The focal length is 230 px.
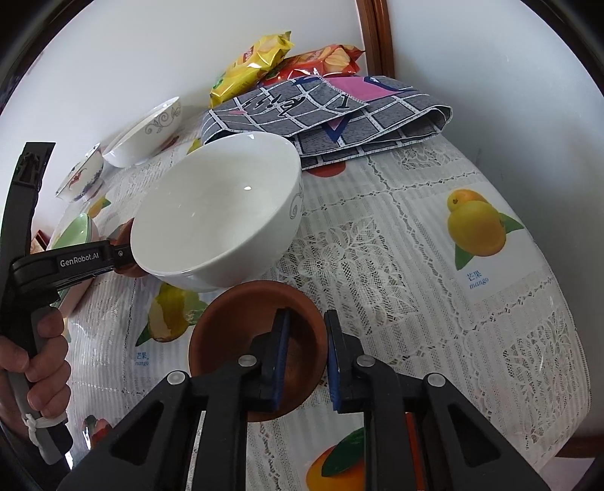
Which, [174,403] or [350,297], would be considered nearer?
[174,403]

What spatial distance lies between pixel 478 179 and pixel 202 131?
28.3 centimetres

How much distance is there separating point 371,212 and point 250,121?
0.548ft

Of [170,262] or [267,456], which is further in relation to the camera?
[170,262]

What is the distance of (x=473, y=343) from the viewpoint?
0.339 feet

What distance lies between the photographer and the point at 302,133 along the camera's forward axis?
207 mm

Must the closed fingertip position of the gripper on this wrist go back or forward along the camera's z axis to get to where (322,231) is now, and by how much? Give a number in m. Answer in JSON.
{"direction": "forward", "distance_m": 0.036}

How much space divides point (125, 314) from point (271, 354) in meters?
0.17

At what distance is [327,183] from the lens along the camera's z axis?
0.627ft

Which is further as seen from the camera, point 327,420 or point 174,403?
point 327,420

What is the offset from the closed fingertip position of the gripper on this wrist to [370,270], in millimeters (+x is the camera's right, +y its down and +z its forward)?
(39, -28, 13)

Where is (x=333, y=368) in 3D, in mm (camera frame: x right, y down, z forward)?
(10, 41, 80)

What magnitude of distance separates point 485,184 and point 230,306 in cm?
22.8

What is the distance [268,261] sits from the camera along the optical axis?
0.401 feet

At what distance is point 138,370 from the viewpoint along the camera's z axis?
13.0 cm

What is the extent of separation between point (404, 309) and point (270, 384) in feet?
0.29

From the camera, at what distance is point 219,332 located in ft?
0.37

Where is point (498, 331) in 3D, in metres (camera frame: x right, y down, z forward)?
(0.117, 0.045, 0.101)

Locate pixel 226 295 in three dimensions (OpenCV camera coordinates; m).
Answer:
(-0.041, 0.019, 0.114)

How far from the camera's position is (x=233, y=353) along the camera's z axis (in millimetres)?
113

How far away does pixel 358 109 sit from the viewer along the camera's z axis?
0.20 meters

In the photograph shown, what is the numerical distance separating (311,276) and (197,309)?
8.5 centimetres

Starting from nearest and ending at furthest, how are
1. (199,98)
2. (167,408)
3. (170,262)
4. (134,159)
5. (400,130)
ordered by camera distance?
(167,408) < (170,262) < (400,130) < (134,159) < (199,98)

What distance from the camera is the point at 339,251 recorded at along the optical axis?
0.505ft

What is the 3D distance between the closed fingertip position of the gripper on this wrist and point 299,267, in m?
0.04

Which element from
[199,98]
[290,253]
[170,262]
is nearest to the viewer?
[170,262]

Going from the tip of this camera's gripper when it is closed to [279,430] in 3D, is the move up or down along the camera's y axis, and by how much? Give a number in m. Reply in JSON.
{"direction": "down", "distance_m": 0.058}
